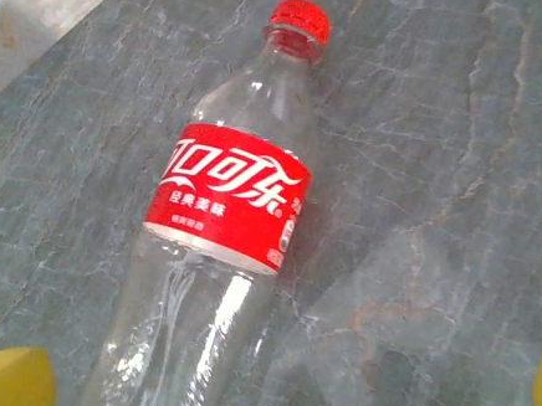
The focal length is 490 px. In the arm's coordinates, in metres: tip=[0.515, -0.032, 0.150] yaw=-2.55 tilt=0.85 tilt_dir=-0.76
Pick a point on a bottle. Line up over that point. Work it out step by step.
Bottle: pixel (219, 225)
Spot straight below the gripper: (363, 375)
Gap right in the image ~ -0.045 m
Gap up in the image ~ 0.053 m
Image right, in the arm's axes = (cos(yaw), sin(yaw)) = (cos(-2.55), sin(-2.55)) = (-0.830, -0.558)
Image up, in the arm's axes = (-sin(yaw), cos(yaw)) = (0.558, -0.830)
Move = gap right * image right + gap up * image up = -0.045 * (-0.830, -0.558) + 0.053 * (0.558, -0.830) = (0.067, -0.019) m
Goal = tip + move = (0.515, -0.032) + (0.067, -0.019) = (0.582, -0.051) m
Distance to move = sqrt(0.067**2 + (-0.019)**2) = 0.070 m
Lined up to begin with (within 0.02 m)? 0.070 >= 0.02, so no
